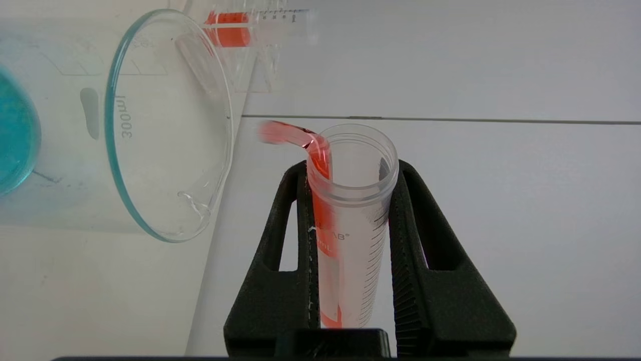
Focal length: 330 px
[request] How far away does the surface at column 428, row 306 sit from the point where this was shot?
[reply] I'd say 9.1 cm.
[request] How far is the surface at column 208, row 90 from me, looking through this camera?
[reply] I'd estimate 35.2 cm.
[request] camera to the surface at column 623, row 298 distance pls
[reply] The depth is 32.5 cm.
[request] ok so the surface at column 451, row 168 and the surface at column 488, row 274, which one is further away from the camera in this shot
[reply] Looks like the surface at column 451, row 168.
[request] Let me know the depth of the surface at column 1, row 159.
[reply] Its depth is about 14.7 cm.
